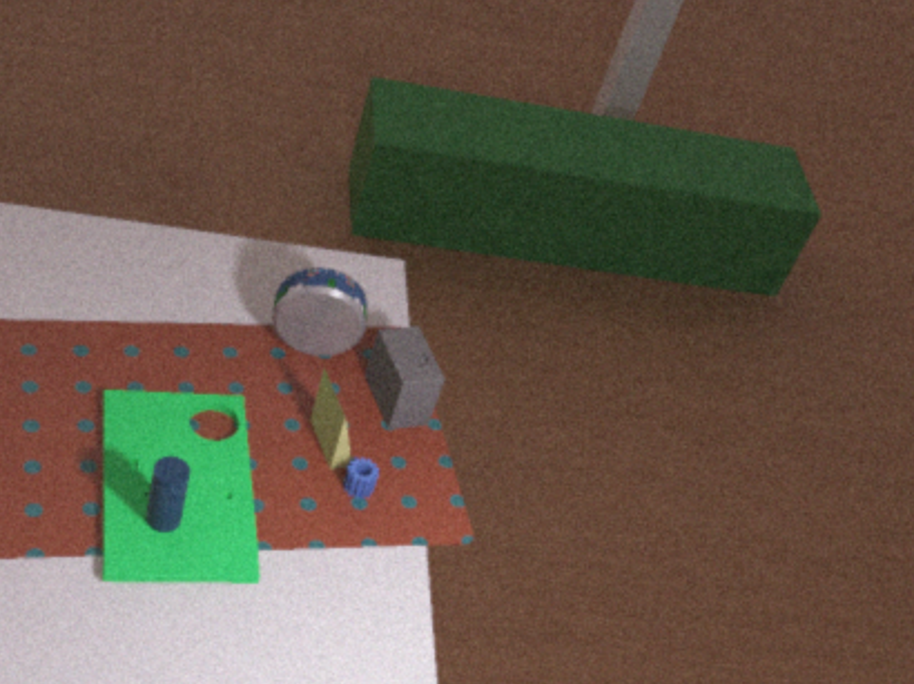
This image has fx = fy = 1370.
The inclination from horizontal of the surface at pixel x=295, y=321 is 90 deg.
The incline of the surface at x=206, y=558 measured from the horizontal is 0 deg.
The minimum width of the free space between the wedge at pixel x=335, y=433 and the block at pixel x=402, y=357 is 4.7 centimeters.
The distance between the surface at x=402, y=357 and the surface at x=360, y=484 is 12.8 centimeters.
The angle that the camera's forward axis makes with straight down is 49 deg.
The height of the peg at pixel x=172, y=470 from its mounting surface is 6.0 centimeters.
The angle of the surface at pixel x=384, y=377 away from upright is 0 deg.
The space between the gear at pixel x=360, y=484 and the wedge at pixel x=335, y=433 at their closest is 1.0 centimeters.
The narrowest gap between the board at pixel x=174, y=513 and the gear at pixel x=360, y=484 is 8.0 centimeters.
